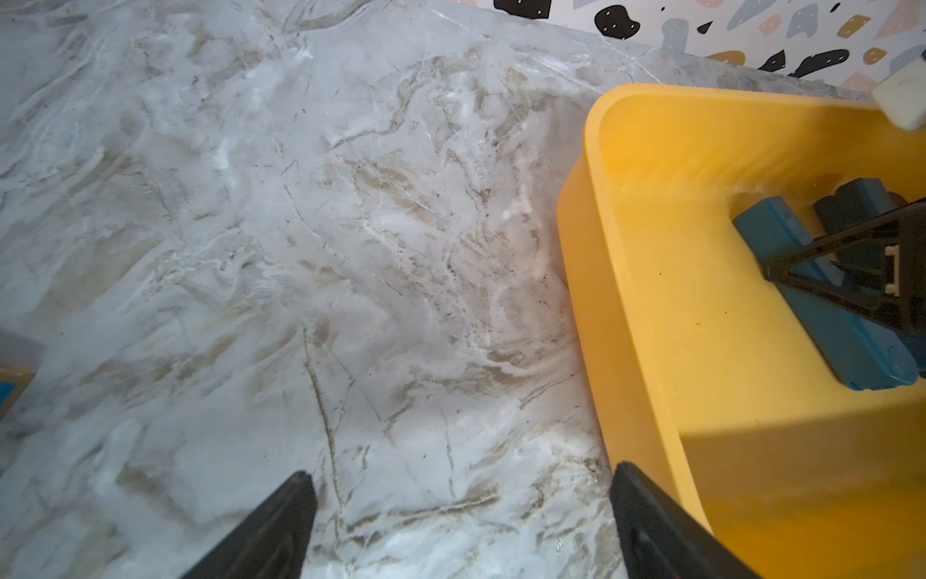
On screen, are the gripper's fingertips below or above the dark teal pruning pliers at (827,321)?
below
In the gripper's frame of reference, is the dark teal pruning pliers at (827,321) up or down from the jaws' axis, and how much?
2.3 centimeters down
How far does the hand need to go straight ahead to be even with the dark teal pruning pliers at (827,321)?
12.9 centimeters
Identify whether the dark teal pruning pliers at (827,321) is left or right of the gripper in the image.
right
